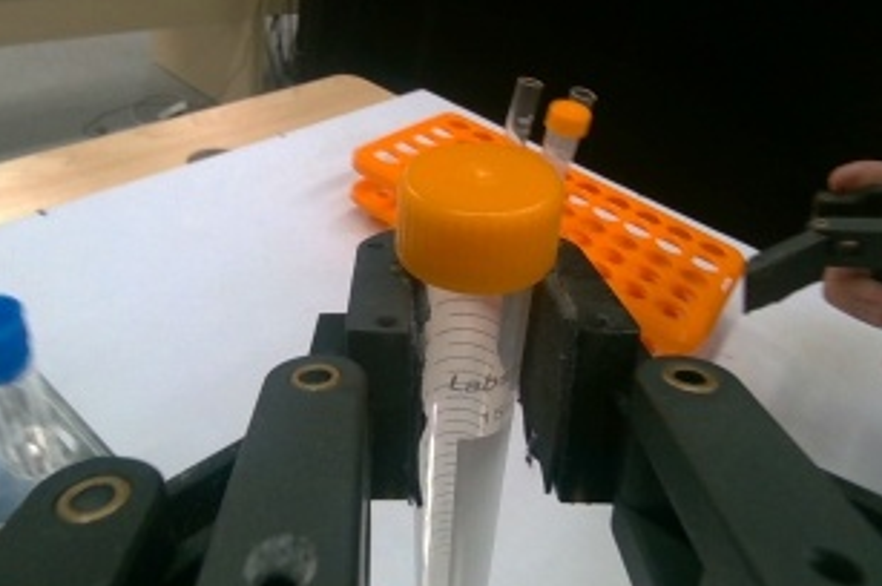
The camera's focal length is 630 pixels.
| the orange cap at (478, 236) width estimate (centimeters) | 2.3 |
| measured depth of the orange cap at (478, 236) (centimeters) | 8.5 |
